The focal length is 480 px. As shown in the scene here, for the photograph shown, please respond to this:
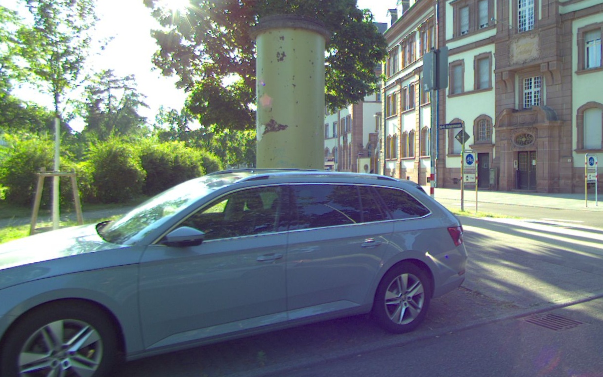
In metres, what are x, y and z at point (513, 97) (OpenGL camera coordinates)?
(13.75, 5.64, -29.88)

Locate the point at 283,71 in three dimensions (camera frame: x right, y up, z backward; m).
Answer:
(-0.32, 2.12, -9.12)

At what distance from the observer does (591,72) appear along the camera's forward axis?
82.2ft

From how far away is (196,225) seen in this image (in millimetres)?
3631

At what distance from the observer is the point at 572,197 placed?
72.0 ft

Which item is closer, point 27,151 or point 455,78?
point 27,151

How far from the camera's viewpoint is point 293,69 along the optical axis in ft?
30.1

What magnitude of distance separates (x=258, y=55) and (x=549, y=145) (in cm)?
2347

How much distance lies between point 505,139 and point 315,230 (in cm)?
2872

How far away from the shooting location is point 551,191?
2518 cm

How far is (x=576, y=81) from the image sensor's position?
25887mm

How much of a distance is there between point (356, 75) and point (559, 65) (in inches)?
620

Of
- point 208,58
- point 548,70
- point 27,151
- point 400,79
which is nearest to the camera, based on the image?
point 27,151

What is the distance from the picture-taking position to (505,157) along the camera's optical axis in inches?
1168

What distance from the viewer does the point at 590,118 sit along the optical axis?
2547cm

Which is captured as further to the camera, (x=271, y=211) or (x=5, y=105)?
(x=5, y=105)

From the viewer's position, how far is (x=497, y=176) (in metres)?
30.3

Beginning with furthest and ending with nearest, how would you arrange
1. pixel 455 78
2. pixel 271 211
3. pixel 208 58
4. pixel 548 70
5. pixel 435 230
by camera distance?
pixel 455 78
pixel 548 70
pixel 208 58
pixel 435 230
pixel 271 211

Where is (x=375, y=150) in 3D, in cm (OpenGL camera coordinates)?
(971, 477, -6249)

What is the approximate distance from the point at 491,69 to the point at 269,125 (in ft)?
86.2

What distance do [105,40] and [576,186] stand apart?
25.4 metres

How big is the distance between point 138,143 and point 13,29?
13513mm
